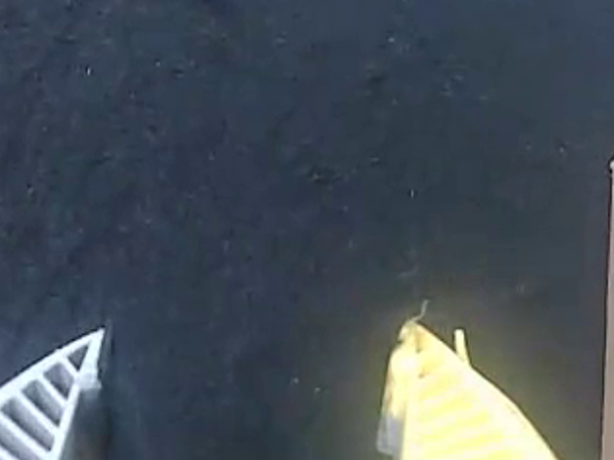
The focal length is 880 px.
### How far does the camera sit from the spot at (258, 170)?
19.9 centimeters.

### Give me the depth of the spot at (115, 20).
22.2 centimeters.

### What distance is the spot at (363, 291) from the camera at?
18.5 centimeters.

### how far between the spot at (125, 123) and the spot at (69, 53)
2.7 centimeters.

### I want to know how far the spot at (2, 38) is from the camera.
21.2 centimeters.

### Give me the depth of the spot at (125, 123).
20.2 centimeters.

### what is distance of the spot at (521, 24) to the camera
24.4 centimeters.

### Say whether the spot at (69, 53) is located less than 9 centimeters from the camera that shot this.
No.

